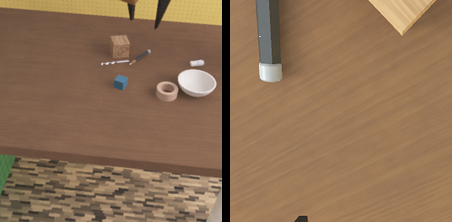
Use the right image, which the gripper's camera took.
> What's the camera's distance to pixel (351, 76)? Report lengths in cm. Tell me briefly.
Approximately 14.5 cm.
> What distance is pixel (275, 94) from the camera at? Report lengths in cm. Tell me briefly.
Somewhere near 15.4 cm.
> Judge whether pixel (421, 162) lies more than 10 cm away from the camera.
yep
